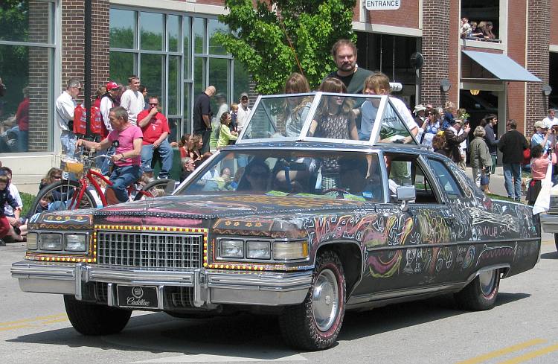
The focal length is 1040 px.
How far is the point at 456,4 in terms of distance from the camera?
36.1 metres

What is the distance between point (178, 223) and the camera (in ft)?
23.6

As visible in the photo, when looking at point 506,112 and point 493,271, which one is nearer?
point 493,271

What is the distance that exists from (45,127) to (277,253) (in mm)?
16612

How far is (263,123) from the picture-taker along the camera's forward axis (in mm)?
9617

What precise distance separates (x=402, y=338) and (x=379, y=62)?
29.7m

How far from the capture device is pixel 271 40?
20.2 metres

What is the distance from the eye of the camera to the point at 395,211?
8.42m

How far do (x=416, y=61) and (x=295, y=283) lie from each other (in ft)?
74.4

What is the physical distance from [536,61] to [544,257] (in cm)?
2649

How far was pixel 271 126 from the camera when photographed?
378 inches

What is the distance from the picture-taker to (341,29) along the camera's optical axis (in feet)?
66.8

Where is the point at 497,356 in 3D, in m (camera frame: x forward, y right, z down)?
(7.62, 1.59, 1.27)

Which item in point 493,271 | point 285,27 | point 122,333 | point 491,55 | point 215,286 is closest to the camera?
point 215,286

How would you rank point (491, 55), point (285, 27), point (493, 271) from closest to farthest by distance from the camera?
point (493, 271)
point (285, 27)
point (491, 55)

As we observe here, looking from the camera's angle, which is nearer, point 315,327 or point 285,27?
point 315,327

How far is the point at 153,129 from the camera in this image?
1809 centimetres

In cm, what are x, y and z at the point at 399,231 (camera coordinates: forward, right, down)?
(835, 97, 40)

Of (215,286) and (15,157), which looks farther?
(15,157)

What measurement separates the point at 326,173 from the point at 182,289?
196 centimetres

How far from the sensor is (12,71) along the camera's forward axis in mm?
22266

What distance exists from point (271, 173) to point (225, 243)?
1652mm

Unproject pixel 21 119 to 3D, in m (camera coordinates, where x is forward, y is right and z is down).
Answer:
(22.42, -5.53, -1.34)
